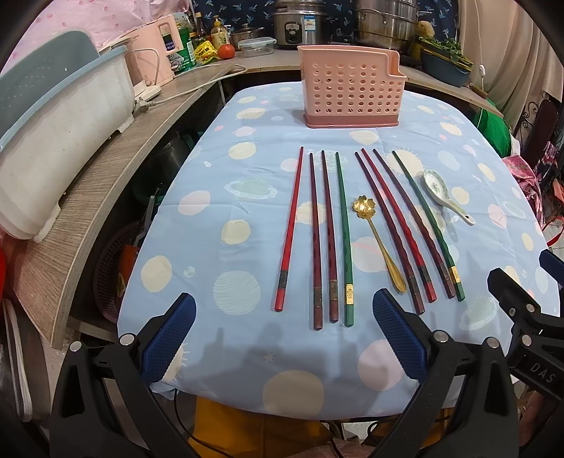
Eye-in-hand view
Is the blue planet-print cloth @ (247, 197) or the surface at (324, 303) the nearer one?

Should be the surface at (324, 303).

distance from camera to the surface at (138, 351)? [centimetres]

Its depth is about 6cm.

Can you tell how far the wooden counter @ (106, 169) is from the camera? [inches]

Its depth is about 10in.

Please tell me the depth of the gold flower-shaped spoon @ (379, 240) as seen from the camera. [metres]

It's roughly 0.22m from the lens.

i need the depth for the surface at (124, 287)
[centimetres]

The surface at (124, 287) sits about 34cm away.

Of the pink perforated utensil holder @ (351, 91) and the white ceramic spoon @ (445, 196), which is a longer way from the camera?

The farther one is the pink perforated utensil holder.

